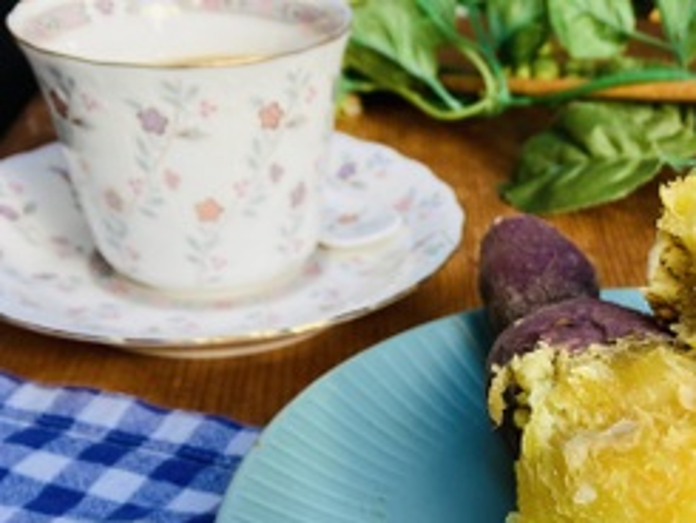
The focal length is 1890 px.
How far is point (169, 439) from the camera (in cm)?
43.5
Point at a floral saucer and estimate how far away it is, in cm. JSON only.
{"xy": [89, 299], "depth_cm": 46.7}
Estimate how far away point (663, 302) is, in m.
0.416
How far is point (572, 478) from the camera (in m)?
0.366
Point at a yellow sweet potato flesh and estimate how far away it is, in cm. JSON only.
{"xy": [666, 495], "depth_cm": 36.1}
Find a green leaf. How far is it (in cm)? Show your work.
Position in the image: (600, 154)
Edges: (504, 189), (694, 123)
Size in pixels = √((694 − 504)² + (189 − 123)²) = 201 px
Actual size ≈ 5.9 cm
Depth = focal length × actual size ÷ size in pixels = 1890 × 5.9 ÷ 201 = 55.5 cm
